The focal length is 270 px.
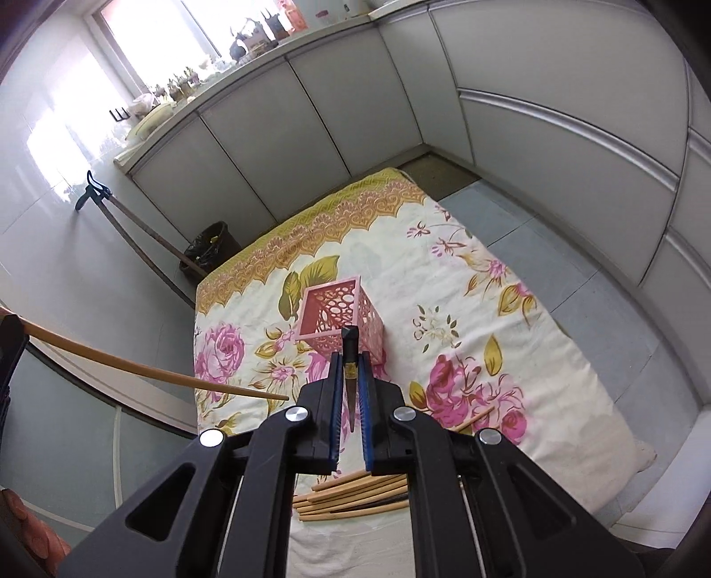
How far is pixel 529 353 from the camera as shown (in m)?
0.269

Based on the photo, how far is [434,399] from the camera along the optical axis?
29.5 cm

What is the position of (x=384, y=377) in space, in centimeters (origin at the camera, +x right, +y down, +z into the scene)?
(4.3, 10.8, 34.1)

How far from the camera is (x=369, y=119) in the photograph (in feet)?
3.303

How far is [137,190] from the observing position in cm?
83.2

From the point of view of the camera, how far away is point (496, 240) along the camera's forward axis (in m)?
0.764

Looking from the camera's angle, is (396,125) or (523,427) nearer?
(523,427)

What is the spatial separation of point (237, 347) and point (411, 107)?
1.189 m

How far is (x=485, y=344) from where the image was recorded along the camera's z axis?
0.303 metres

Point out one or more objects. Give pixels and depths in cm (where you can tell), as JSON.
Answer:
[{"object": "cloth", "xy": [444, 290], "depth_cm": 37.8}, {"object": "pink perforated square holder", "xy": [340, 317]}, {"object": "dark chopstick", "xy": [351, 355], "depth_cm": 12.1}]

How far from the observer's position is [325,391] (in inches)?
3.61

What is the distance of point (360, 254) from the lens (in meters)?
0.494

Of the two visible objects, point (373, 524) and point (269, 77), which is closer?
point (373, 524)

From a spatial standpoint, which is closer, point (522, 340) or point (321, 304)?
point (522, 340)

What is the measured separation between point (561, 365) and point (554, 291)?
1.531 feet

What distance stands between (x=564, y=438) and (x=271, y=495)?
30.5 cm

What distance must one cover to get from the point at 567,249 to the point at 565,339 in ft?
1.875

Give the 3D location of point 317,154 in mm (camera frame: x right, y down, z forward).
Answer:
(-139, -595, 1052)
